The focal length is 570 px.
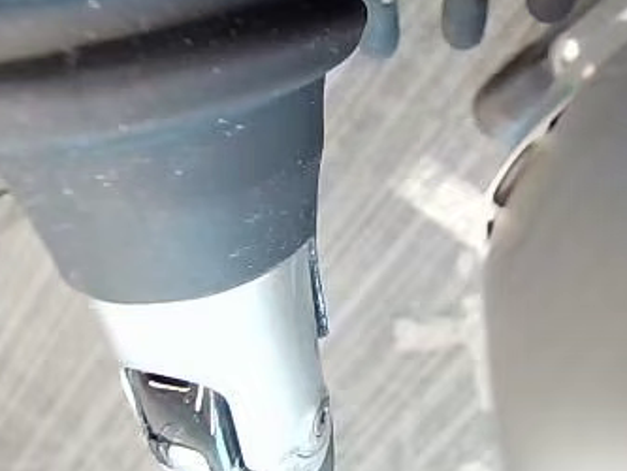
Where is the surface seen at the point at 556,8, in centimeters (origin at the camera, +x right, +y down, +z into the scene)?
(9.0, -8.4, 19.4)

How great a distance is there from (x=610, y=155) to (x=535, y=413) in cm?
8.9

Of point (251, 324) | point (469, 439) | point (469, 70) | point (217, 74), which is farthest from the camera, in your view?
point (469, 439)

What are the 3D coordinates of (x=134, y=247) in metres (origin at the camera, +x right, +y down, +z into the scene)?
(-0.020, 0.001, 0.069)

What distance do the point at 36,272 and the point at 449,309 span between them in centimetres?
54.2

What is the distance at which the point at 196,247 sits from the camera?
0.227 ft

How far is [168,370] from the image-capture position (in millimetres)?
81

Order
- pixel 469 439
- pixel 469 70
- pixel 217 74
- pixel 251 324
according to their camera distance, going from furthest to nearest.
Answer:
1. pixel 469 439
2. pixel 469 70
3. pixel 251 324
4. pixel 217 74

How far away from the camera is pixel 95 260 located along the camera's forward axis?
2.81 inches

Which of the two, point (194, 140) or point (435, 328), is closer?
point (194, 140)

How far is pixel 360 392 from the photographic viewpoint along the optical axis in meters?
0.769

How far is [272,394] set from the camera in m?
0.086

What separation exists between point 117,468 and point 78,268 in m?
0.938

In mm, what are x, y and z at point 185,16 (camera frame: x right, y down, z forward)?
(-11, -20, 52)

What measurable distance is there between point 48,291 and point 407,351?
483mm

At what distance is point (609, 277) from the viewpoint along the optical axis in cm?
11.6

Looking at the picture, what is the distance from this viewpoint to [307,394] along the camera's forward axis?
0.092 metres

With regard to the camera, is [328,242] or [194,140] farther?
[328,242]

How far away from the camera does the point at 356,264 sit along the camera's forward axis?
703 mm

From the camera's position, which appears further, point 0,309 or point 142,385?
point 0,309

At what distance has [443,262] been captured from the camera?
67.3 cm

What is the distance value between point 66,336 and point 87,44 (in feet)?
2.856
